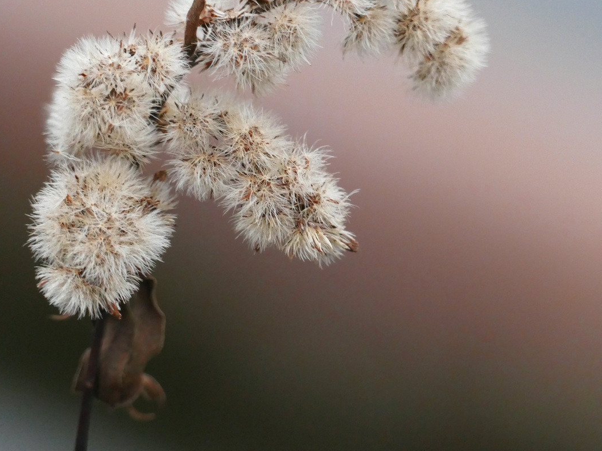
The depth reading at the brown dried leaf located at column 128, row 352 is eight centimetres.
